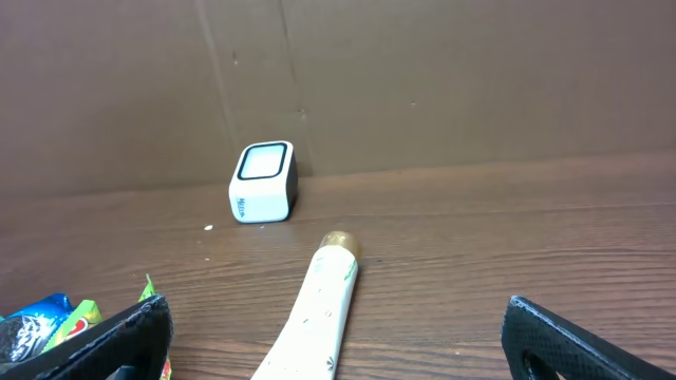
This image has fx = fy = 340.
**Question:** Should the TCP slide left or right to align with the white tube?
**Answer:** left

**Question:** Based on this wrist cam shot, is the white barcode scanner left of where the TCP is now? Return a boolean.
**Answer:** True

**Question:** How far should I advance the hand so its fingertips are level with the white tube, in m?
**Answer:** 0.16

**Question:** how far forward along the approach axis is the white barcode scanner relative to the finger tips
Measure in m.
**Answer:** 0.39

